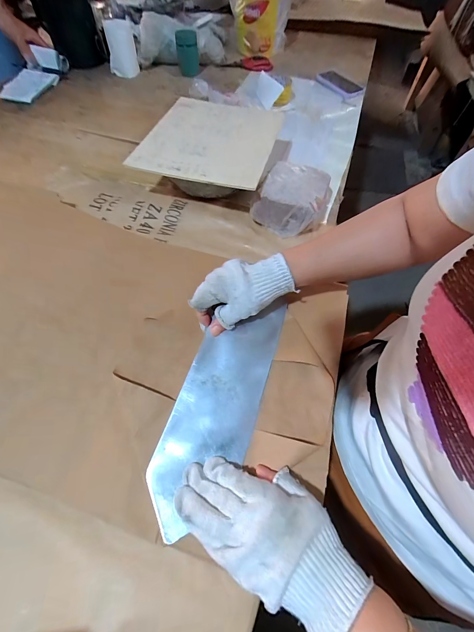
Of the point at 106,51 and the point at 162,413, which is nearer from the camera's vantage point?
the point at 162,413

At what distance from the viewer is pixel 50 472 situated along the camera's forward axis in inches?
11.90

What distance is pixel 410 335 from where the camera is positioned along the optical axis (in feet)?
0.867

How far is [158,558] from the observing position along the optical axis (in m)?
0.268

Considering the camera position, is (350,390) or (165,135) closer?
(350,390)

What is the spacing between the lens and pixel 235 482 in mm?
278

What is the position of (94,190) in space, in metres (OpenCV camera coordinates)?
(-0.294, -0.258, 0.573)

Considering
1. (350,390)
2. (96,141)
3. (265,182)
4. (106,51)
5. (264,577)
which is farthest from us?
(106,51)

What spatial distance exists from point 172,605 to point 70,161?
0.815 m

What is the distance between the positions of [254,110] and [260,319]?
538 millimetres

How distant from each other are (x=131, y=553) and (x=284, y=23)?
4.444 ft

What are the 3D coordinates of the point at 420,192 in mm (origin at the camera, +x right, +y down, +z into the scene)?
(220, -148, 335)

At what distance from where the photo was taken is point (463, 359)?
0.189 metres

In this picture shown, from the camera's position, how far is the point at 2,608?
0.824 feet

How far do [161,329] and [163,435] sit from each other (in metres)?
0.139

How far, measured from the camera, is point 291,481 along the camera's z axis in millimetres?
283

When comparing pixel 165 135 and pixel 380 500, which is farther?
pixel 165 135

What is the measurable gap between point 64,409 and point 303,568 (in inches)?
11.65

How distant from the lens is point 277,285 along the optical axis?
35.8 cm

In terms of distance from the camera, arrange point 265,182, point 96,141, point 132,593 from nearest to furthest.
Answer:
point 132,593 < point 265,182 < point 96,141

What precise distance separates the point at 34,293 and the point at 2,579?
1.038ft

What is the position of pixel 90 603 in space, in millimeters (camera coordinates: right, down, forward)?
(-133, 261, 252)

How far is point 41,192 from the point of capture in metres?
0.480
